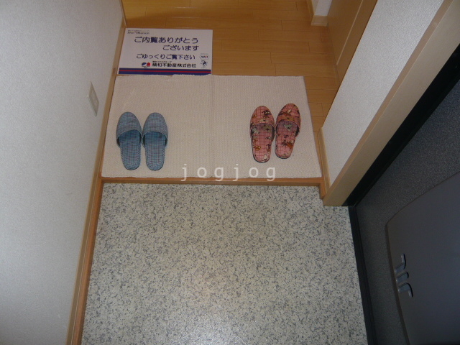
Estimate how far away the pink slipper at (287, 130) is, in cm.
146.7
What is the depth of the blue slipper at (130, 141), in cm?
141.5
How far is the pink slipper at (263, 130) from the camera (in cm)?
145.4
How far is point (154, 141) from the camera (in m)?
1.39
